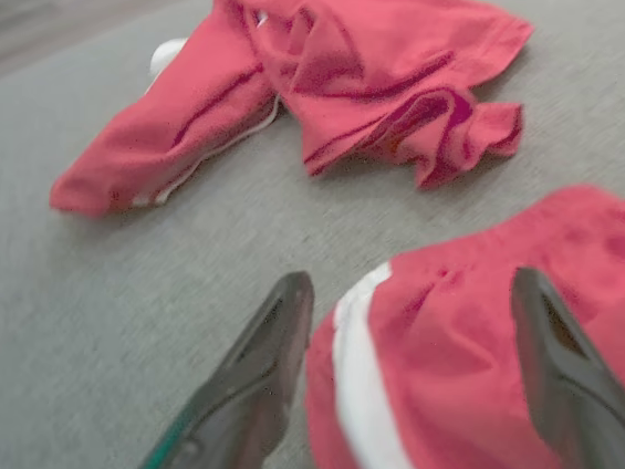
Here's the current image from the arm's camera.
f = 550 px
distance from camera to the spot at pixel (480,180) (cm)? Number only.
21.8
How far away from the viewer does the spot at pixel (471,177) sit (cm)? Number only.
22.1
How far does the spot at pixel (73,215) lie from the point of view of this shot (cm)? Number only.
27.1
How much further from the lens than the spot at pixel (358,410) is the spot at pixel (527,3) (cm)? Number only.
19.2
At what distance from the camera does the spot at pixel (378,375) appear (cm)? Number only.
14.2
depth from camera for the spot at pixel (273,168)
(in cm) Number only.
25.5
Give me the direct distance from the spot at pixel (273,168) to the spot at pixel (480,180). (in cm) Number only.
9.4
